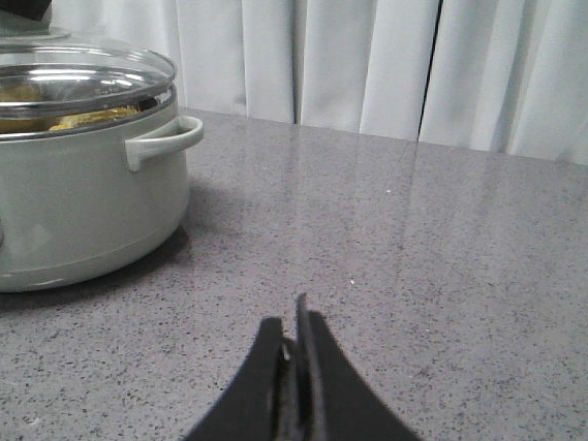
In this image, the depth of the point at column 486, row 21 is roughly 68.0 cm.
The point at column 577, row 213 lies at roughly 57.7 cm from the camera.
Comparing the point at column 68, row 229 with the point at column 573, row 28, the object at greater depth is the point at column 573, row 28.
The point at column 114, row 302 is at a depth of 39.7 cm.
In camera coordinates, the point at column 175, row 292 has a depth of 41.2 cm.
